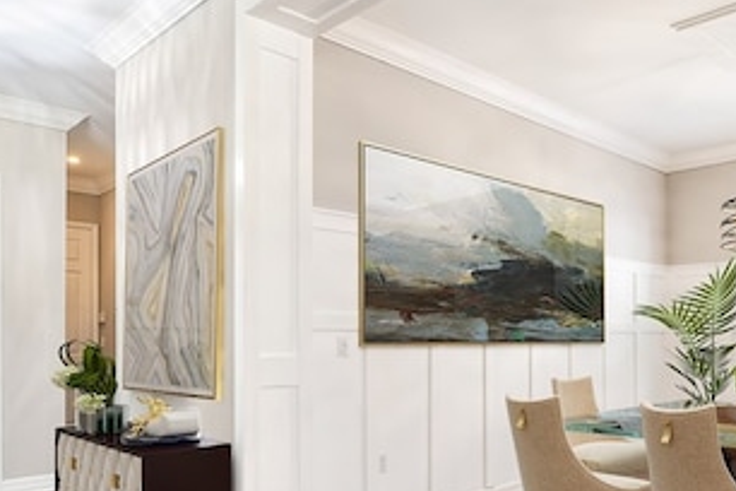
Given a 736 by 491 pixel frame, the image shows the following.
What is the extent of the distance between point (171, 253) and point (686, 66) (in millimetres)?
3470

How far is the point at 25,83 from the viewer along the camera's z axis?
5206 mm

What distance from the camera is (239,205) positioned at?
128 inches

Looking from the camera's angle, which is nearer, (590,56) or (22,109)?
(590,56)

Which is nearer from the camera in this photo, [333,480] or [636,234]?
[333,480]

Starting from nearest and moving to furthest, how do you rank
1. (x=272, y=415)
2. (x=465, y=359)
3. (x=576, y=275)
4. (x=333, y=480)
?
(x=272, y=415)
(x=333, y=480)
(x=465, y=359)
(x=576, y=275)

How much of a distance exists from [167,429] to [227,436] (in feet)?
0.89

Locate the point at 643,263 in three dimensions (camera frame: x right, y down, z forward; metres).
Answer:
(2.64, 0.18, 6.27)

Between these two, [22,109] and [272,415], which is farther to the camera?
[22,109]

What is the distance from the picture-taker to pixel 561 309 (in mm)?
5247

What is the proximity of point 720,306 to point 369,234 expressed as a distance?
355 centimetres

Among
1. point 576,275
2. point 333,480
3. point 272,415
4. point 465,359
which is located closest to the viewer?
point 272,415

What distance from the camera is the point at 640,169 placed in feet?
21.0

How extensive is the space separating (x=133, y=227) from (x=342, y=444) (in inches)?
69.2

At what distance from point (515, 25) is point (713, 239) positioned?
345 cm

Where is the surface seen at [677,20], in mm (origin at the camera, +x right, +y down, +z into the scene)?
(1778, -1266, 3911)

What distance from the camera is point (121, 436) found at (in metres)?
3.25

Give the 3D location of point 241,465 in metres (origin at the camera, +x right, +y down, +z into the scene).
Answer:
(-0.56, 1.01, 3.06)

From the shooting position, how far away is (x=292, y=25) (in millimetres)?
3474

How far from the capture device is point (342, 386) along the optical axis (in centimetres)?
394

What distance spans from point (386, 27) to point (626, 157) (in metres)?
3.03

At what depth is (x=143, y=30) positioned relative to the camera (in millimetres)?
4132

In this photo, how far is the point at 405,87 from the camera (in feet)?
14.9
